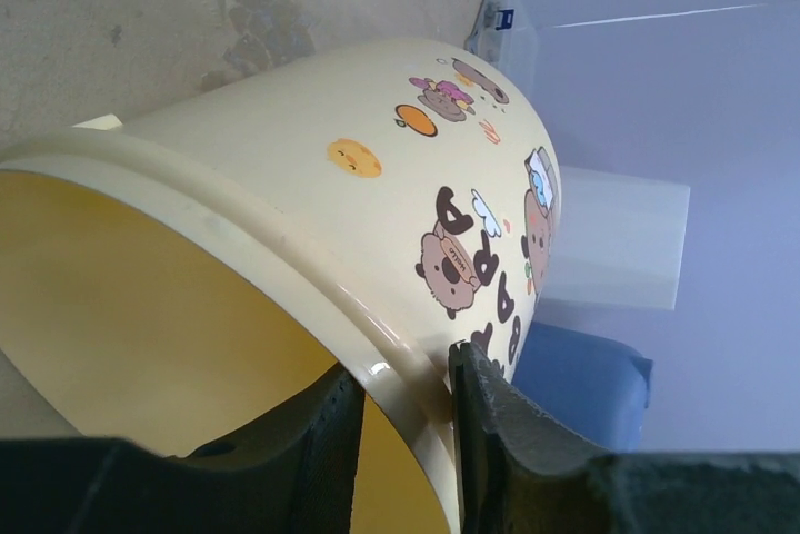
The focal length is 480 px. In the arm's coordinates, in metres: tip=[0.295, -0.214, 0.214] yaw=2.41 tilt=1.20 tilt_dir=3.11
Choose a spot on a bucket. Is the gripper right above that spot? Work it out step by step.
Bucket: at (268, 233)
Spot straight below the gripper: (108, 294)
Offset right in the picture ≈ -0.040 m (measured parallel to the ground, though from here the point appears right of the landing spot)
Offset up in the picture ≈ 0.040 m
Picture right, in the arm's axes = (cos(yaw), sin(yaw)) = (cos(2.41), sin(2.41)) = (-0.744, 0.668)
Picture up, in the arm's axes = (-sin(yaw), cos(yaw)) = (-0.668, -0.744)
Move = offset right × picture right + offset up × picture up = -0.040 × (-0.744, 0.668) + 0.040 × (-0.668, -0.744) = (0.003, -0.056) m
Goal = tip + move = (0.295, -0.214) + (0.003, -0.056) = (0.298, -0.270) m
Distance to move = √(0.003² + (-0.056)²) = 0.056 m
Lined up (within 0.02 m)? 0.056 ≥ 0.02, so no
